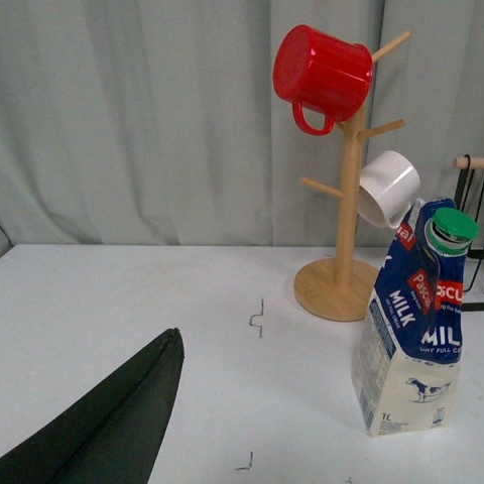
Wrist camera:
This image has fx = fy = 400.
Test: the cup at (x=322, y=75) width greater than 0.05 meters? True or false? true
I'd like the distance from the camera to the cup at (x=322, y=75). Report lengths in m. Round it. 0.35
